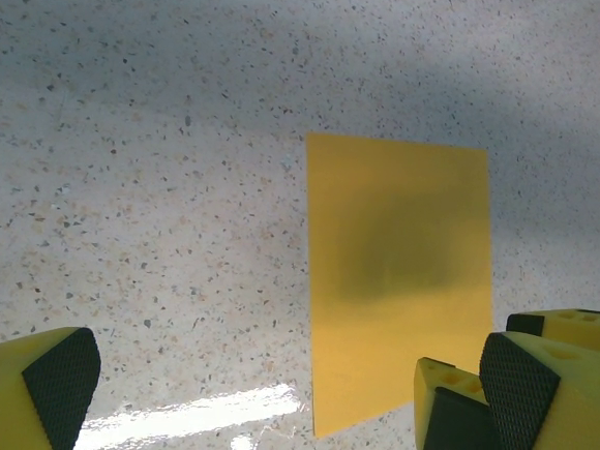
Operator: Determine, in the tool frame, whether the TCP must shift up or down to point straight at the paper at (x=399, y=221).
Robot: Move the gripper down.
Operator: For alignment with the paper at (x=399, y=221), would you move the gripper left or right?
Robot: From what I can see, right.
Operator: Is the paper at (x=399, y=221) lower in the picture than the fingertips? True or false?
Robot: False.
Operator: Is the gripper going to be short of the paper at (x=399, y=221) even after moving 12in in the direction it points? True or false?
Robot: false
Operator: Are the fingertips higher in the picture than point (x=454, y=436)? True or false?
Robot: True.
